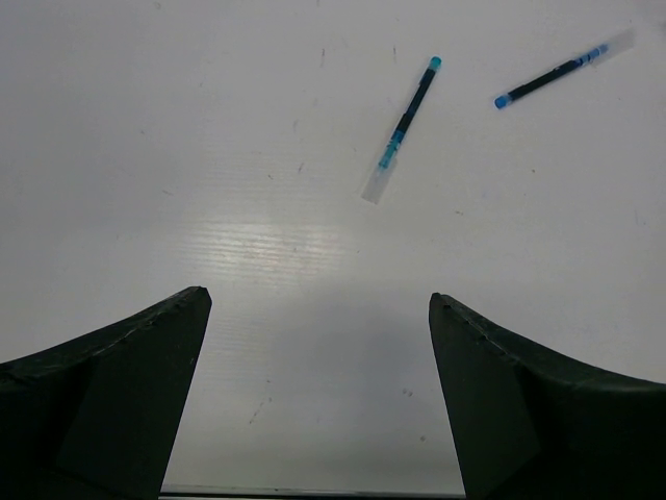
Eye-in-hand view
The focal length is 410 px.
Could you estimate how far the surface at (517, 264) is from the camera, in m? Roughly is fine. About 0.35 metres
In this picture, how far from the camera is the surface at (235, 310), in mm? About 343 millimetres
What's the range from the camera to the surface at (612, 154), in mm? About 361 millimetres
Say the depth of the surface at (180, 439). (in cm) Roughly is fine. About 33 centimetres
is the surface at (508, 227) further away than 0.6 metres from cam Nope
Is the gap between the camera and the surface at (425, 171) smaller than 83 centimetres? Yep
